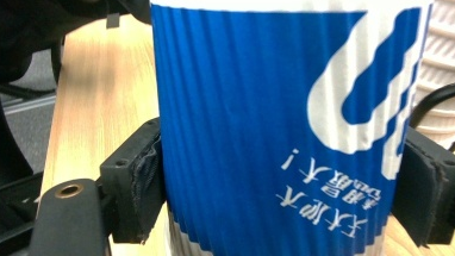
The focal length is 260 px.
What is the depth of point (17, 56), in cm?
28.9
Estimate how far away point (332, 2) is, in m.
0.040
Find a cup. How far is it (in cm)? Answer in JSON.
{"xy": [288, 48], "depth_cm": 4.3}
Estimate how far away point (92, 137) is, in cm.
26.2
